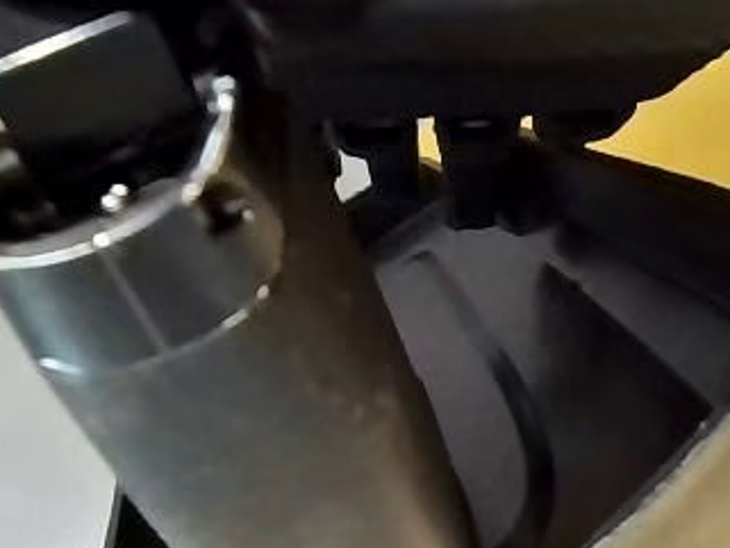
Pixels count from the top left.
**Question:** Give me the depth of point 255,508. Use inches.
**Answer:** That's 2.3 in.

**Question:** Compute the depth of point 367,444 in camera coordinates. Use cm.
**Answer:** The depth is 6.3 cm.

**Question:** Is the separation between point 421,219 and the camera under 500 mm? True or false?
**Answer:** true

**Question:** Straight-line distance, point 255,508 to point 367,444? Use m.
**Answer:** 0.012 m

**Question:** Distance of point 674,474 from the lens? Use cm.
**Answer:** It's 6.3 cm away.

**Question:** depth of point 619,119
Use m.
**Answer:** 0.086 m, roughly.

